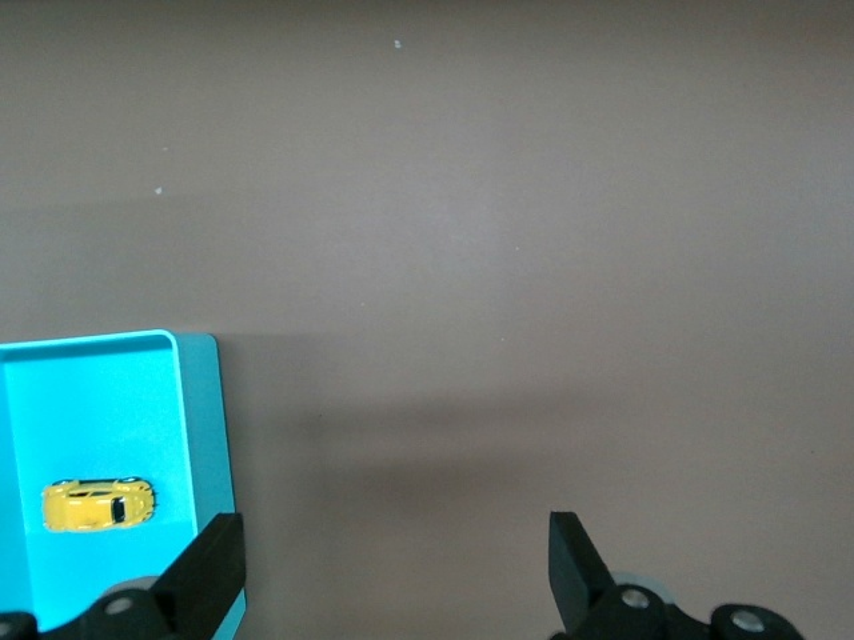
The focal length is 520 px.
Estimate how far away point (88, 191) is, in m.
0.514
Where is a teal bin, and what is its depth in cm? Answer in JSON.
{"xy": [120, 406], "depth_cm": 52.9}
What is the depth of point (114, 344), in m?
0.505
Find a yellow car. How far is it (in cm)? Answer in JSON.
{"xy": [78, 506], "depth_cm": 49.8}
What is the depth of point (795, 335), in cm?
52.3
